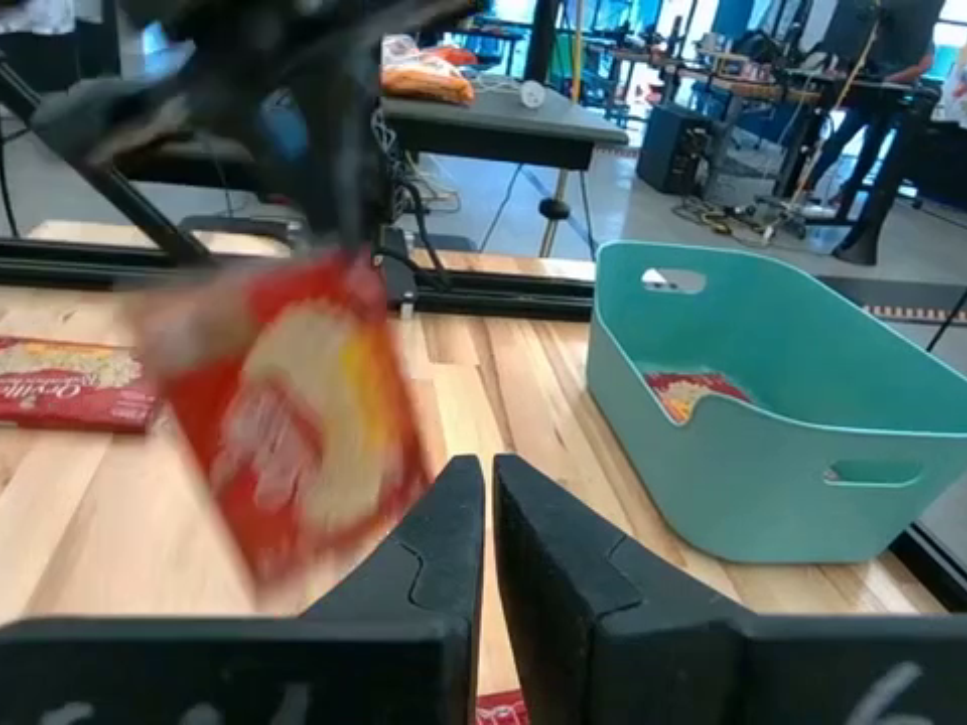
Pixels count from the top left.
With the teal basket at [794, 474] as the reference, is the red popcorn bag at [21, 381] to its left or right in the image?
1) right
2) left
2
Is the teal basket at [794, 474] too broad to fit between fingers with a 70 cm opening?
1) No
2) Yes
1
